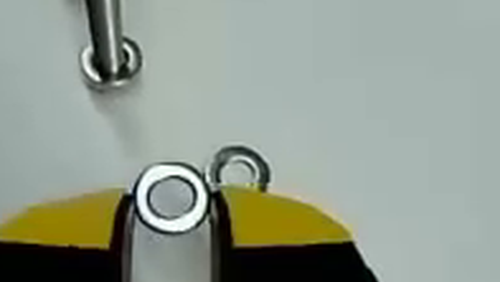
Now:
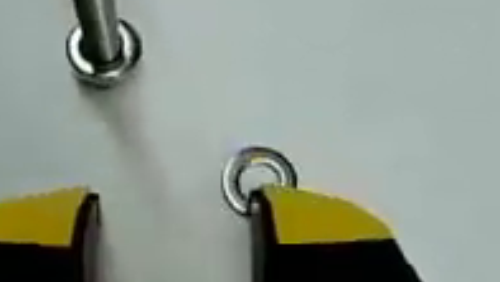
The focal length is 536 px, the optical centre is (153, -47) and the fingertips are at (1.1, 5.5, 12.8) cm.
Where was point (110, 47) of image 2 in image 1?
[116, 60]
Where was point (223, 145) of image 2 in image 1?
[209, 144]
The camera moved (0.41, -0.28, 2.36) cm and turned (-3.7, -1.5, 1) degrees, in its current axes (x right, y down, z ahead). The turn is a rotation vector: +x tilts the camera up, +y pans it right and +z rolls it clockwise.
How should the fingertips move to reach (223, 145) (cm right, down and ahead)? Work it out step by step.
Same point in image 1: (209, 144)
Lens distortion: large, but it mostly cancels out here
Without the rotation = (209, 144) rotated by (3.7, 1.5, -1) degrees = (225, 105)
Disparity in y = 105 − 145 = -40 px
Pixels from centre = 105 − (-47) = 152 px
Depth = (focal length × move down − pixels from centre × move ahead) / disparity = (536 × (-0.28) − 152 × 2.36) / (-40) = (-150.08 − 358.72) / (-40) = -508.8 / (-40) = 12.7 cm
Right of the camera ≈ 1.8 cm
Down from the camera ≈ 4.8 cm
From the fingertips = (right, down, depth) − fingertips = (1.8, 4.8, 12.7) − (1.1, 5.5, 12.8) = (0.7, -0.7, -0.1) cm
Between the fingers? yes
